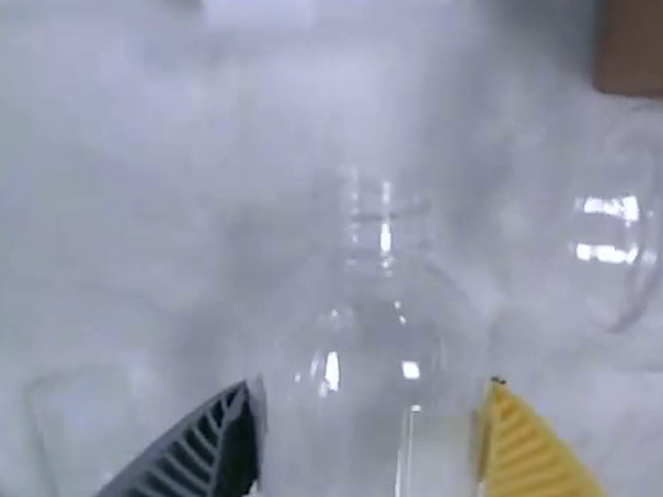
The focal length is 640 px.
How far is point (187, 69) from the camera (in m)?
0.118
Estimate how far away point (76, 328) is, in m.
0.132
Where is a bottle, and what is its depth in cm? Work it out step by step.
Position in the image: (375, 362)
Edges: (266, 406), (472, 409)
Apparent span = sqrt((472 - 266)^2 + (409 - 406)^2) = 206 px
Real span ≈ 4.2 cm
Distance = focal length * real span / apparent span = 640 * 4.2 / 206 = 13.0 cm
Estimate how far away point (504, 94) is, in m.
0.119
